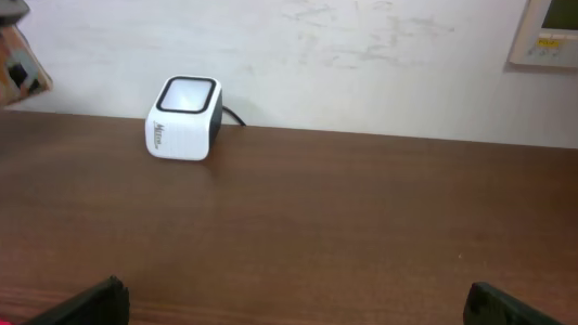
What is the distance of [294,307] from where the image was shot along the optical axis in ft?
0.959

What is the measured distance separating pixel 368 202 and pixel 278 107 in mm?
255

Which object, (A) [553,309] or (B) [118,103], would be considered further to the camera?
(B) [118,103]

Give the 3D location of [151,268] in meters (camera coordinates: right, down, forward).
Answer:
(-0.126, 0.097, 0.322)

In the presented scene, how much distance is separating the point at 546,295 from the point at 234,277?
0.948 feet

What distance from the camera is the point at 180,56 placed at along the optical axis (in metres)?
0.576

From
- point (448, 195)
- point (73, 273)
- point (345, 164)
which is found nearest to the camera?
point (73, 273)

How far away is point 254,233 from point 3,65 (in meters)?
0.304

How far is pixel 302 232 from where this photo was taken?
37.8cm

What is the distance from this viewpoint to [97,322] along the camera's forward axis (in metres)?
0.080

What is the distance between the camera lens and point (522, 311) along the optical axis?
0.237 feet

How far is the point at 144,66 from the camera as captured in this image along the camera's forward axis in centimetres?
58.6

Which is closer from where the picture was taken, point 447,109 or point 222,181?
point 222,181

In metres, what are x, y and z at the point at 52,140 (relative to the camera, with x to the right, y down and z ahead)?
(-0.360, -0.034, 0.538)

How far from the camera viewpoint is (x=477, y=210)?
433 millimetres

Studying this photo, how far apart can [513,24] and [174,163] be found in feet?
1.792

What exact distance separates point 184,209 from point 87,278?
122mm

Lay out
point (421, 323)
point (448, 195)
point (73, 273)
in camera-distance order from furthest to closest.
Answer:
1. point (448, 195)
2. point (73, 273)
3. point (421, 323)

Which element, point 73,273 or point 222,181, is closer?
point 73,273

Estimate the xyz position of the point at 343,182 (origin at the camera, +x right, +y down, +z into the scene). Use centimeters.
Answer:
(7.4, 2.7, 47.6)

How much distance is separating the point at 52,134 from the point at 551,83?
0.808 m

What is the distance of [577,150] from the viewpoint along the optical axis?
624 millimetres

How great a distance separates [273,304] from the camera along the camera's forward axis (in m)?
0.293
